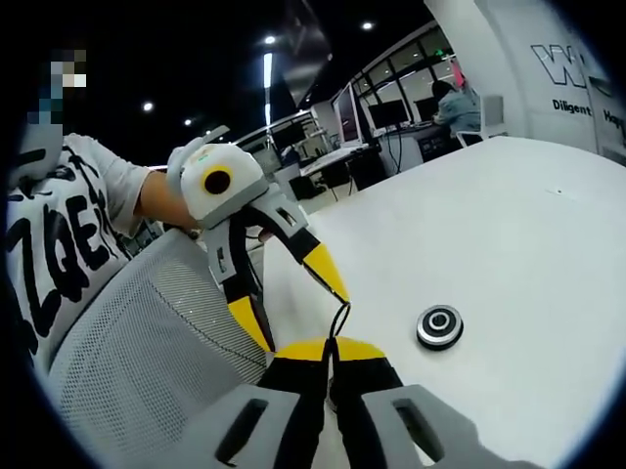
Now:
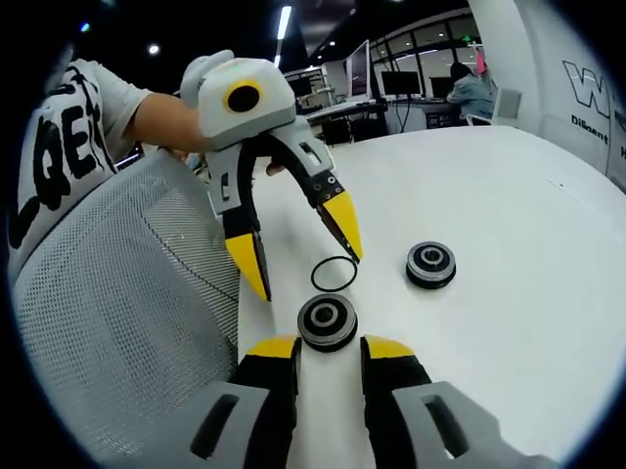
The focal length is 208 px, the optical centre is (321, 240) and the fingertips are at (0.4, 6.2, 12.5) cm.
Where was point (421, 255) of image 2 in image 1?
[429, 321]
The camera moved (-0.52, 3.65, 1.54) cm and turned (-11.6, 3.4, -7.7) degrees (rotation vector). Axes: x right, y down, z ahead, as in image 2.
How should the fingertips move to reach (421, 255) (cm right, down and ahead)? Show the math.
Match in image 1: (429, 321)
Lens distortion: too large to triangulate
Depth by eye ≈ 15.3 cm
Right of the camera ≈ 8.0 cm
Down from the camera ≈ 1.2 cm
Offset = (right, down, depth) - fingertips = (8.0, 1.2, 15.3) - (0.4, 6.2, 12.5) = (7.6, -5.0, 2.8) cm
If I closed now, would that point be between the fingertips? no
